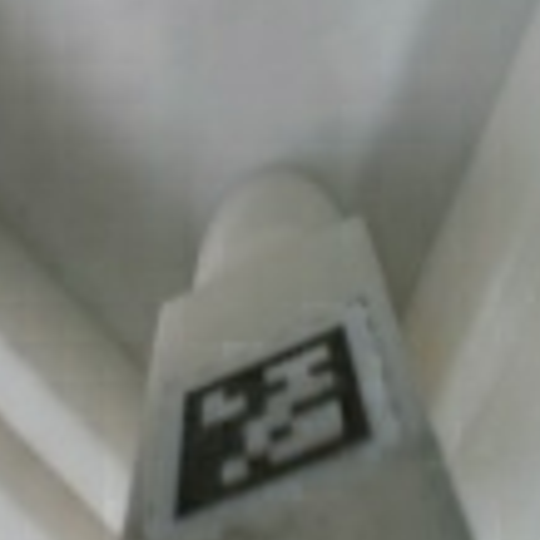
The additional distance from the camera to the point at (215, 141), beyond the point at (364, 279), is 1.5 inches.
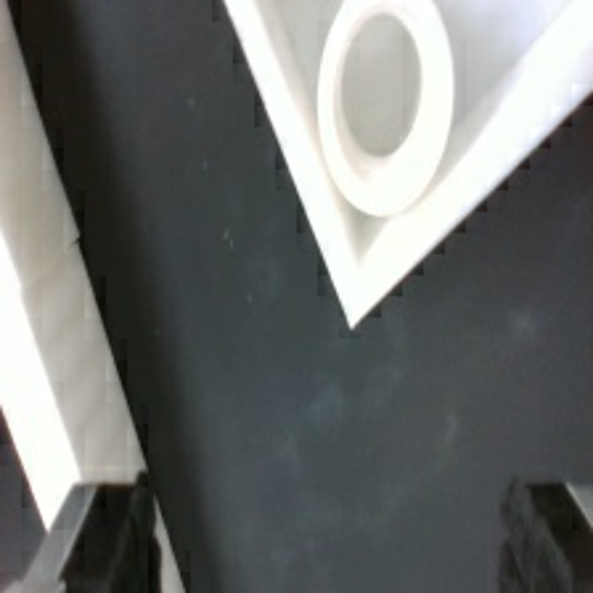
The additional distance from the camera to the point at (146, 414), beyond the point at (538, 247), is 1.3 inches.
